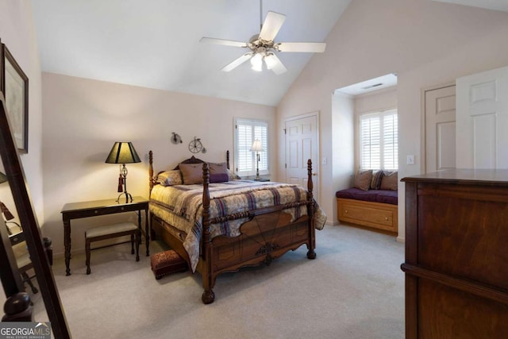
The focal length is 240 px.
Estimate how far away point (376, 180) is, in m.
4.348
